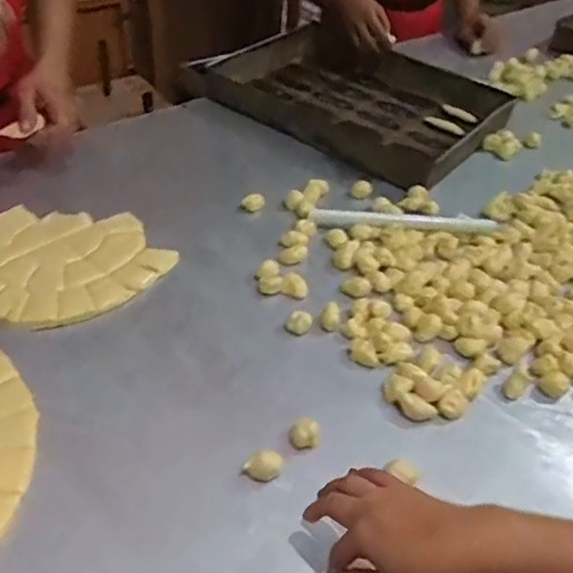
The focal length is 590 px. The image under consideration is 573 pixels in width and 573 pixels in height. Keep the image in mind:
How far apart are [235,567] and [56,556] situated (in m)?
0.158

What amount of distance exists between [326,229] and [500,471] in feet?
1.417

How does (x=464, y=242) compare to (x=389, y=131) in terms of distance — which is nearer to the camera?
(x=464, y=242)

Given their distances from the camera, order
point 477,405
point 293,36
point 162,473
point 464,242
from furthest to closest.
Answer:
point 293,36
point 464,242
point 477,405
point 162,473

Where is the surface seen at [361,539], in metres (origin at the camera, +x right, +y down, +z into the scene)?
(0.055, 0.184, 0.430)

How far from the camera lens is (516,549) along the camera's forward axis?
1.312ft

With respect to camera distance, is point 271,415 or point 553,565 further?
point 271,415

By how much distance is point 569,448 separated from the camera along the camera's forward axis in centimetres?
64.5

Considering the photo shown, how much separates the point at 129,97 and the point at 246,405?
1.920 meters

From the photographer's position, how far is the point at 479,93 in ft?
3.924

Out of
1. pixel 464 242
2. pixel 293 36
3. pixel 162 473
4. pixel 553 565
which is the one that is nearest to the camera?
pixel 553 565

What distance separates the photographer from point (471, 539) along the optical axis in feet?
1.344

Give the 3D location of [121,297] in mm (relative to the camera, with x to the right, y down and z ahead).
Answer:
(-207, 14, 751)

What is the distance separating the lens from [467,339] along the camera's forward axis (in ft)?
2.382

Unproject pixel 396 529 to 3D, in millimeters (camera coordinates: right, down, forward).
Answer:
(79, 174, 424)

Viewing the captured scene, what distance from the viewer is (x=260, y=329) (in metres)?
0.746

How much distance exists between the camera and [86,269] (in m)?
0.781

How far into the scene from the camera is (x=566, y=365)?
2.340 feet

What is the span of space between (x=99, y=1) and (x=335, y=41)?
1494mm

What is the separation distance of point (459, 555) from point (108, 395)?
1.324 ft

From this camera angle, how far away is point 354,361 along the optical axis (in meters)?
0.719

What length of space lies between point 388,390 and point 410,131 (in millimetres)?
643
